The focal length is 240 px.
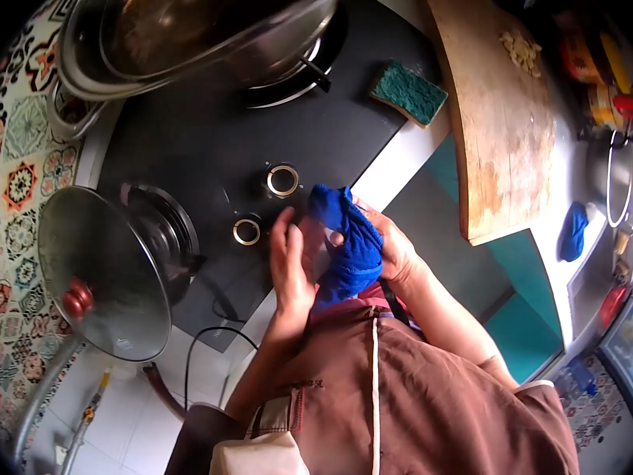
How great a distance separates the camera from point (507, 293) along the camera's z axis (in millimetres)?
1211

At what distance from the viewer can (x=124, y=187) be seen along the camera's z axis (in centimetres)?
28.7

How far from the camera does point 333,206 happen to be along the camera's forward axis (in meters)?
0.297

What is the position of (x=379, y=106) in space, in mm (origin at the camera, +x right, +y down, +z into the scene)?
(89, -190, 308)

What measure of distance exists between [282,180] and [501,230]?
0.389 metres

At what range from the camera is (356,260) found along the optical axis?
283 millimetres

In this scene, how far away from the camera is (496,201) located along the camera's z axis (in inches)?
13.07

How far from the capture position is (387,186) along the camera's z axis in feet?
1.210

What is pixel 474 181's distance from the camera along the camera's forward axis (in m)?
0.317

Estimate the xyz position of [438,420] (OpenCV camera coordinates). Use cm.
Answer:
(9.7, 14.3, 13.3)

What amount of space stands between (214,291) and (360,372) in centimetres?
49.8

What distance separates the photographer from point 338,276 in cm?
29.6

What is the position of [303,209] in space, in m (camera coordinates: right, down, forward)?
(-0.020, -0.042, 0.362)

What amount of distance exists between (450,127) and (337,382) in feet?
1.264

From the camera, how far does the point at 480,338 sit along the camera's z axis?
0.842 feet
